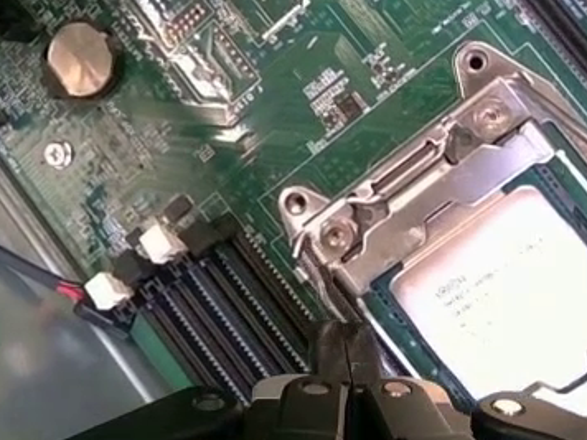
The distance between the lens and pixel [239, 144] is 16.9cm.
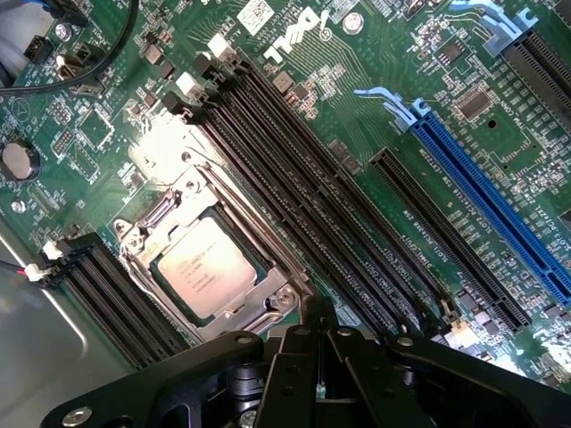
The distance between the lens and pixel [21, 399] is 16.3cm.
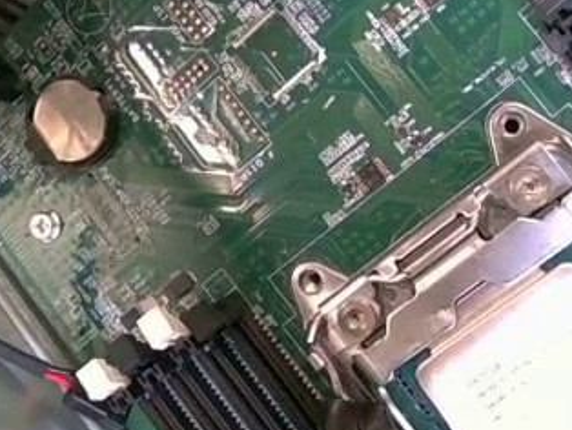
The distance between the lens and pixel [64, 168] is 17.8cm.
